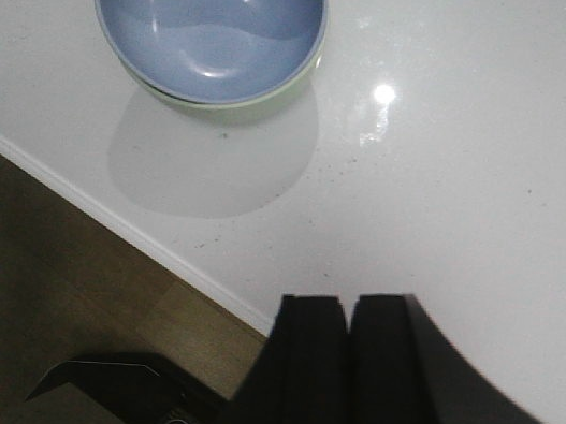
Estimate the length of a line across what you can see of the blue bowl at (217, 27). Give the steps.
Real size ≈ 13.1 cm
Edges: (102, 26), (324, 26)
Size in the image = 324 − 102 = 222 px
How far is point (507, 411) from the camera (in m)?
0.078
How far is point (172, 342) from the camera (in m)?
1.018
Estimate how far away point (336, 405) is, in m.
0.081
